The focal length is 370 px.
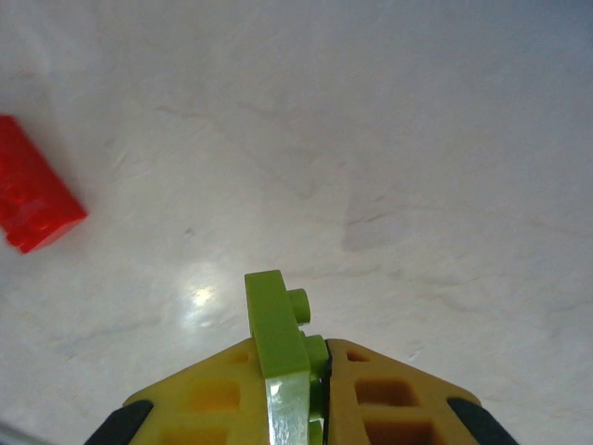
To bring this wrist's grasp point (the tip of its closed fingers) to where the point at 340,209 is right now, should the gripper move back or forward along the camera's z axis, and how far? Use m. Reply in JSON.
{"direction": "forward", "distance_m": 0.089}

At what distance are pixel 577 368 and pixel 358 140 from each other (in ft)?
0.55

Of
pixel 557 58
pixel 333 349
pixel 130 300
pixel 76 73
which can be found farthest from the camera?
pixel 130 300

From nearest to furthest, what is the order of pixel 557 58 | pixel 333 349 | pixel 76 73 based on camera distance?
pixel 333 349, pixel 557 58, pixel 76 73

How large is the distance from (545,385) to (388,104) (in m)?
0.17

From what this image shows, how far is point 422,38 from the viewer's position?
0.524ft

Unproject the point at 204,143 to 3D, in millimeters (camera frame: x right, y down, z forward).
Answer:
(-43, -40, 180)

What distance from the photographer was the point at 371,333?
197 mm

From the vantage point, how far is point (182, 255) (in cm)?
19.6

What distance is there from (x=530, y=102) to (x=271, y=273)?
5.77 inches

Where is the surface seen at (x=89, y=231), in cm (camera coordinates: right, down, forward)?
(-11.0, 0.4, 19.7)

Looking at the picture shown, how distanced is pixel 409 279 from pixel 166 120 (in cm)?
14.6

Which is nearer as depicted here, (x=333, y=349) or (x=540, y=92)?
(x=333, y=349)

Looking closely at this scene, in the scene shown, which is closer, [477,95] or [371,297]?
[477,95]

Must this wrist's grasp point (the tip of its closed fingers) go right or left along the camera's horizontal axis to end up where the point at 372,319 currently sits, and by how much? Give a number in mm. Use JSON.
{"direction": "right", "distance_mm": 42}

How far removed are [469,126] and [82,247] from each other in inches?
8.20

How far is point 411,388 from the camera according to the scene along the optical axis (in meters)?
0.07

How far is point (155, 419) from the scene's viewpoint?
57 mm

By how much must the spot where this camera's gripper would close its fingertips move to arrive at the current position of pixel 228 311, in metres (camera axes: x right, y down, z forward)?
(-0.037, 0.014, 0.108)

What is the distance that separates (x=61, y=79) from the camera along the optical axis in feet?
0.59

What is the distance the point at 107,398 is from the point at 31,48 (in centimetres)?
20.0

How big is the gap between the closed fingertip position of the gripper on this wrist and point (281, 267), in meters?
0.10

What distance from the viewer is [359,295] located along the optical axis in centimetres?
19.2

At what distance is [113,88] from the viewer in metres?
0.18

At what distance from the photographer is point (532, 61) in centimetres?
15.8

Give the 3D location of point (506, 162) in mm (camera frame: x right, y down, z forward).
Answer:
(100, -29, 169)

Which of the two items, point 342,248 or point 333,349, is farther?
point 342,248
